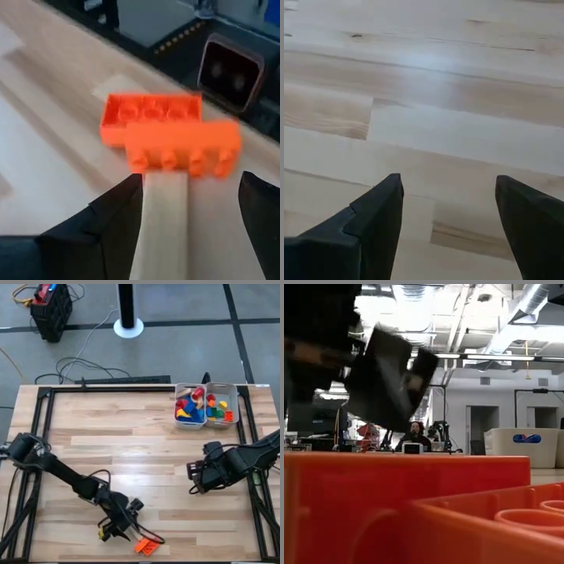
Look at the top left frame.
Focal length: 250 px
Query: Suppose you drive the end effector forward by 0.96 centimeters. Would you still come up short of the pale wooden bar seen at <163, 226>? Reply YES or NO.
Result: YES.
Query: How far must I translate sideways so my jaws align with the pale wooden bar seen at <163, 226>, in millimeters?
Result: left: 12
